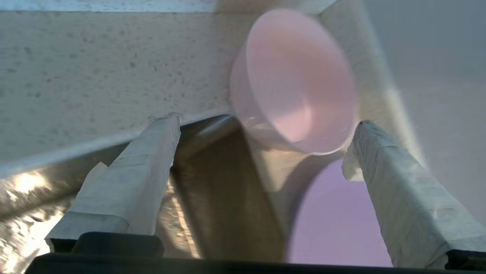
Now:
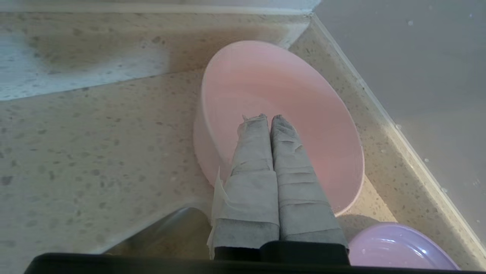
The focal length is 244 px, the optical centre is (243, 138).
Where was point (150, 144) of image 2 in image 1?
[211, 64]
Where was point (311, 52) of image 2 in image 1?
[342, 17]
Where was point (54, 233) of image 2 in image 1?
[152, 106]
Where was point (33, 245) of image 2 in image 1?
[141, 110]
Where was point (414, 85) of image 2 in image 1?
[418, 60]
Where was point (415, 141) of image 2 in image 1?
[406, 107]
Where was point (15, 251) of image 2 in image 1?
[132, 110]
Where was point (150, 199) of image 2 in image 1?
[208, 101]
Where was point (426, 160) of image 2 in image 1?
[410, 123]
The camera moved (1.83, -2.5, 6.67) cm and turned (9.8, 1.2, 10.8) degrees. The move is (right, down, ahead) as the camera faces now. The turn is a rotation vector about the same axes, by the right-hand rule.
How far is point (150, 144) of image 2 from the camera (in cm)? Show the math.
In image 1: (211, 64)
Lens distortion: small
Without the rotation = (211, 64) rotated by (-9.8, -1.2, -10.8) degrees = (198, 115)
Disparity in x = 198 − 150 = 48 px
Pixels from centre = 198 − 243 = -45 px
Depth = (focal length × move right − pixels from centre × move ahead) ÷ disparity = (244 × 1.83 − (-45) × 6.67) ÷ 48 = (446.52 − (-300.15)) ÷ 48 = 746.67 ÷ 48 = 15.6 cm
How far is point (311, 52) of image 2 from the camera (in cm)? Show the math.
In image 1: (342, 17)
Lens distortion: small
Without the rotation = (342, 17) rotated by (-9.8, -1.2, -10.8) degrees = (311, 52)
Disparity in x = 311 − 311 = 0 px, too small to triangulate
Depth by eye ≈ 25.3 cm
